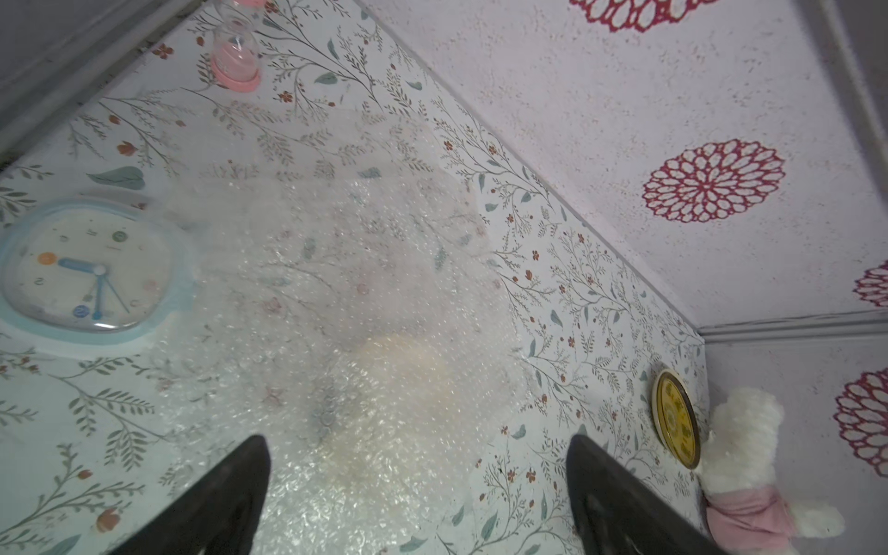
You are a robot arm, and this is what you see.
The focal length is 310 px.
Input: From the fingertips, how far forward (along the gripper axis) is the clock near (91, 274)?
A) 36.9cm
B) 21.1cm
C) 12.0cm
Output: C) 12.0cm
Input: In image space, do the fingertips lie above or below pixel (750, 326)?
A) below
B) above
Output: A) below
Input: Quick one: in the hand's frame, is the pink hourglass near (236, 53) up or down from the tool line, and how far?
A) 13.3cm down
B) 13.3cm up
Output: B) 13.3cm up
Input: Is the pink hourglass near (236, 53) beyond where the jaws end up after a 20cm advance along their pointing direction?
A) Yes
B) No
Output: A) Yes
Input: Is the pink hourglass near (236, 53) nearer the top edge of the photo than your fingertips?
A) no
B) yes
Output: B) yes
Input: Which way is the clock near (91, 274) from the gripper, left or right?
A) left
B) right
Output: A) left
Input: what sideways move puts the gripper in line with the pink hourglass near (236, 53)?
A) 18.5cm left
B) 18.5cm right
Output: A) 18.5cm left
